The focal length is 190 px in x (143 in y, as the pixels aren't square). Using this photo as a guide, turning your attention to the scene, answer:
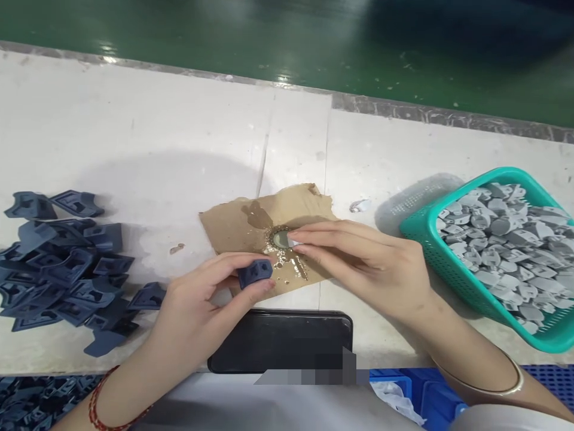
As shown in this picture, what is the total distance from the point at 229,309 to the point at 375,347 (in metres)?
0.19

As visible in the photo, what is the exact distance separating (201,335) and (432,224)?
0.23 meters

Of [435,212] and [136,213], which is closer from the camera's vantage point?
[136,213]

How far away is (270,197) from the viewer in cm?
21.3

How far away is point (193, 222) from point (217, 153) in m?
0.11

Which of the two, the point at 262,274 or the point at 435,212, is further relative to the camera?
the point at 435,212

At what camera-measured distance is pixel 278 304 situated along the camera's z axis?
0.20 metres

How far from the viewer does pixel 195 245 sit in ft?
0.61

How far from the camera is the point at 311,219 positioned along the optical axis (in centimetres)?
22.5

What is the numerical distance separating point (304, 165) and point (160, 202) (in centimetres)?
17.6

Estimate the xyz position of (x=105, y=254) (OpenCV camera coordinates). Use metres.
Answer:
(-0.171, 0.049, 0.151)

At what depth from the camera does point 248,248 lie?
0.660ft

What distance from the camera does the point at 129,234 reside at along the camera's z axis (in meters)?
0.17

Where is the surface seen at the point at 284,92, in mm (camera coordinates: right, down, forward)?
(-4, -205, 246)

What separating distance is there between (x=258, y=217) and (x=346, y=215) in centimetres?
10.7

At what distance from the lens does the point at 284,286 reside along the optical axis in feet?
0.67

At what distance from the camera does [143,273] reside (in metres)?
0.17

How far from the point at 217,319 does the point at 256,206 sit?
0.14m

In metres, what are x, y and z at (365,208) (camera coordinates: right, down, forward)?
(0.089, -0.011, 0.243)

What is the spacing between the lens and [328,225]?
173 millimetres

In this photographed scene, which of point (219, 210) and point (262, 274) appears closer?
point (262, 274)
